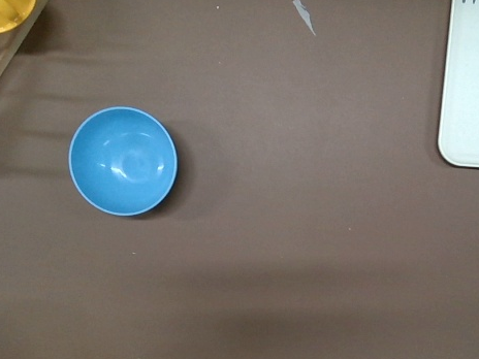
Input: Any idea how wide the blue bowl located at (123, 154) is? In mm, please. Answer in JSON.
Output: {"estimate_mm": 131}
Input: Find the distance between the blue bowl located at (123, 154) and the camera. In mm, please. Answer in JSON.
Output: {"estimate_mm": 534}
